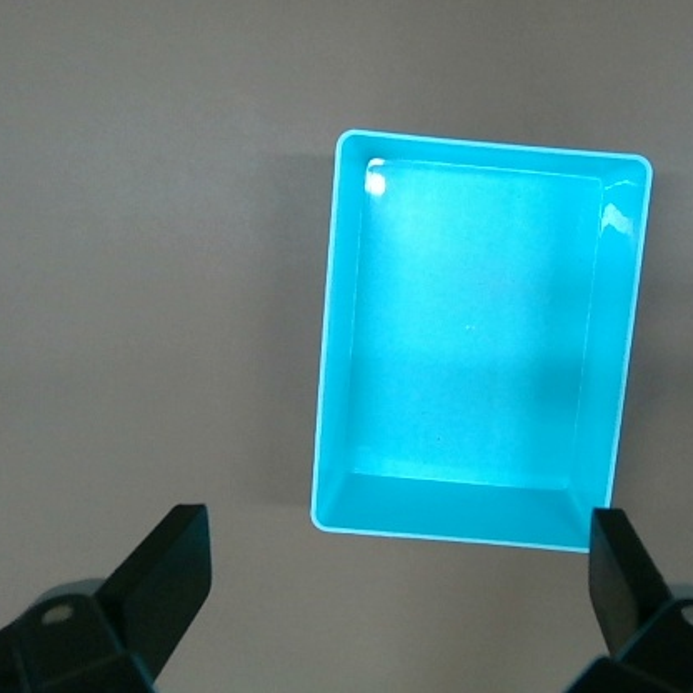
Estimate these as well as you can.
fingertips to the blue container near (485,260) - 447 mm
